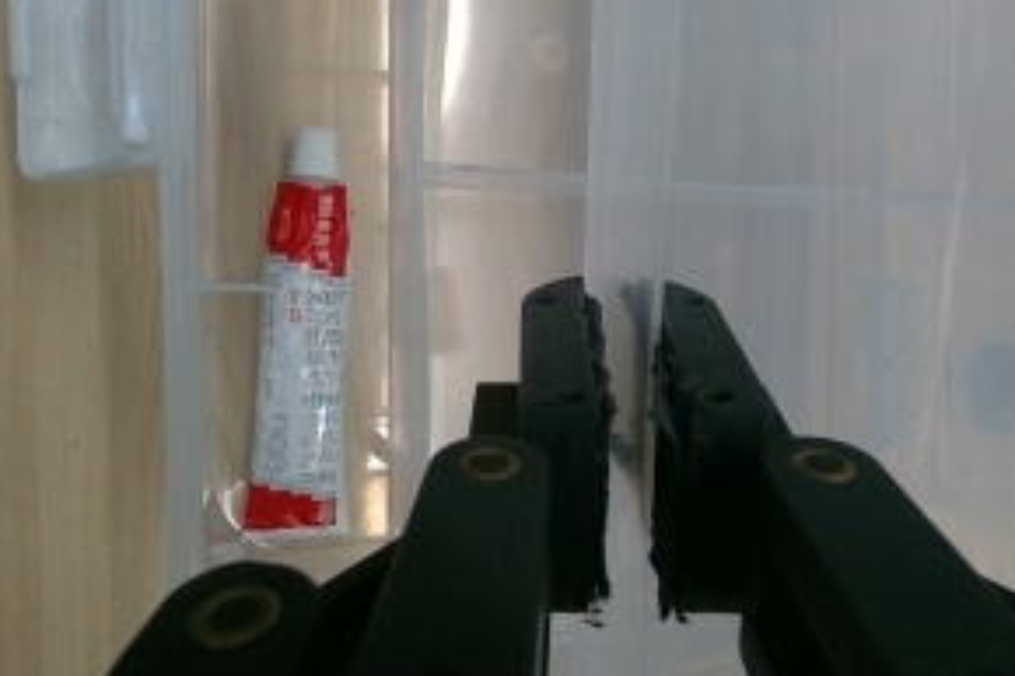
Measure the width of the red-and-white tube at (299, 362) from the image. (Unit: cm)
around 2.7 centimetres
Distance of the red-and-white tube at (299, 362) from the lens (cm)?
around 24.3 centimetres
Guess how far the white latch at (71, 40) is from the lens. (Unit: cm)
around 17.9 centimetres
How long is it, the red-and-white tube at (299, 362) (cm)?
around 13.0 centimetres
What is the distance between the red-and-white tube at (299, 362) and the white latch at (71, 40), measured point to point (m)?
around 0.109 metres
